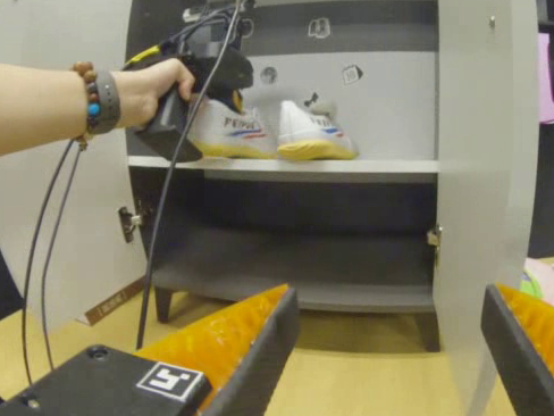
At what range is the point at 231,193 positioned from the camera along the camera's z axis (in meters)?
0.782

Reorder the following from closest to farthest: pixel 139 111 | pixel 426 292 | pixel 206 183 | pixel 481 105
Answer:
pixel 481 105 → pixel 139 111 → pixel 426 292 → pixel 206 183

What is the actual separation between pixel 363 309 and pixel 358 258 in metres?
0.146

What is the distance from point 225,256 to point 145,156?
0.233m

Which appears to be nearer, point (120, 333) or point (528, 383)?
point (528, 383)

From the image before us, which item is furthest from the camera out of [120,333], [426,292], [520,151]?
[120,333]

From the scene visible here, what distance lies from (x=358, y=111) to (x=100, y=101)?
498 millimetres

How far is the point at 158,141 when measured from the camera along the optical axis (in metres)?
0.379

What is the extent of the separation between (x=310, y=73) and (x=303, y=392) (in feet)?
2.056

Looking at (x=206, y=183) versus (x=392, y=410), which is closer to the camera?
(x=392, y=410)

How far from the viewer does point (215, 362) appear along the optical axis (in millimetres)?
104

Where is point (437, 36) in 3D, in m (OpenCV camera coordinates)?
(0.285, -0.361, 0.556)

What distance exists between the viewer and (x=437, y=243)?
0.413 meters

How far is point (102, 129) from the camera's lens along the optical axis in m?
0.310

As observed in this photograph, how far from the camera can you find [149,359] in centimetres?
9.4

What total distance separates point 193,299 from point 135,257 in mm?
198

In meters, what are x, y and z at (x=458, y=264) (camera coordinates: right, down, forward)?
(0.160, 0.063, 0.299)

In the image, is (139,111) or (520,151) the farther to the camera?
(139,111)

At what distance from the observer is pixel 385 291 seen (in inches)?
18.84

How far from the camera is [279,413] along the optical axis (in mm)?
410

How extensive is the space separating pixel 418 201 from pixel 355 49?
14.10 inches

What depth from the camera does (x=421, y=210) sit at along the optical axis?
2.173 ft

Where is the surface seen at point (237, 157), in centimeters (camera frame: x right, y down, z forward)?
(-5.3, -7.3, 47.7)
